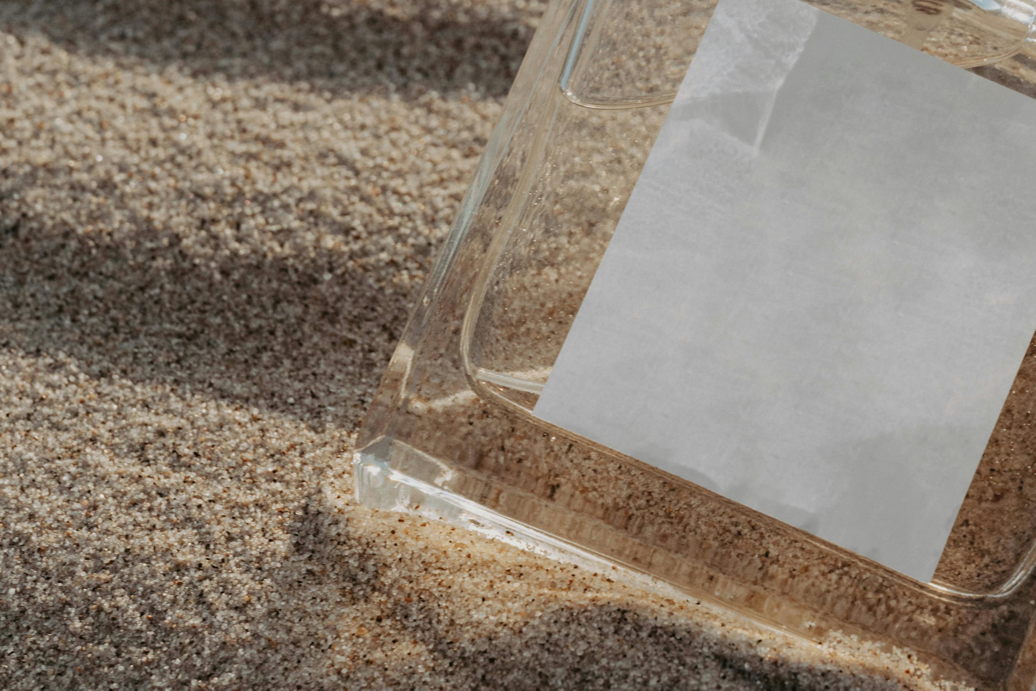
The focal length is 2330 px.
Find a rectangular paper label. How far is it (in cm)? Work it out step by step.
Position in the image: (827, 279)
Endpoints: (725, 490), (926, 57)
Size in the image = √((926 - 725)² + (490 - 57)²) = 477 px
Physical size ≈ 5.2 cm
Depth = focal length × physical size / size in the image = 2330 × 5.2 / 477 = 25.4 cm
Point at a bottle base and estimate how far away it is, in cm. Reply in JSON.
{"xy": [761, 612], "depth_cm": 25.3}
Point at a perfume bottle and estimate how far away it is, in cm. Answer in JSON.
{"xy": [820, 248], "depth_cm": 25.1}
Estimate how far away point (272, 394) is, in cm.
27.7
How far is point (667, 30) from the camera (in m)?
0.259
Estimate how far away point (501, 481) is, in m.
0.256
